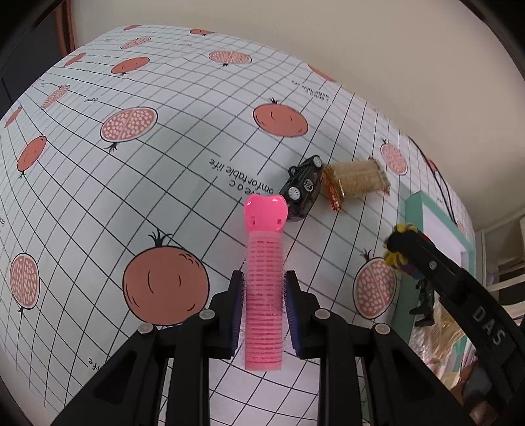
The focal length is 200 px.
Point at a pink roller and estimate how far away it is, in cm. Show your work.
Position in the image: (265, 213)
Edge pixels: (246, 282), (283, 282)
Apparent size = 283 − 246 = 37 px
Actual size ≈ 2.1 cm
Depth = focal length × actual size ÷ apparent size = 200 × 2.1 ÷ 37 = 11.4 cm
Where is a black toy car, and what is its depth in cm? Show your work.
Position in the image: (299, 191)
Edge pixels: (286, 181), (318, 194)
Apparent size = √((318 − 286)² + (194 − 181)²) = 35 px
Actual size ≈ 2.9 cm
Depth = focal length × actual size ÷ apparent size = 200 × 2.9 ÷ 35 = 16.6 cm
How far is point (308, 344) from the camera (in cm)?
6.5
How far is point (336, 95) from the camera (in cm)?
27.7
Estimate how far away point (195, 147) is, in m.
0.177
